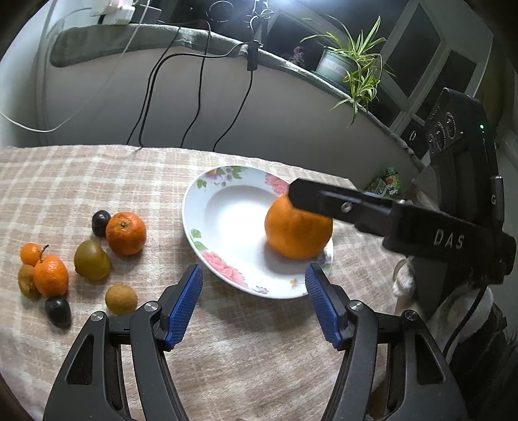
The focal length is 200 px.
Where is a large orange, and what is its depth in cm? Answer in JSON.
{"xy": [299, 234], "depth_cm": 18.0}
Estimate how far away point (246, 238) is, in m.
0.22
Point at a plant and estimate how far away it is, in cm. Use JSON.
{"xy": [364, 81], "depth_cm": 31.9}
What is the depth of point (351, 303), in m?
0.07
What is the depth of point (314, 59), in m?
0.87
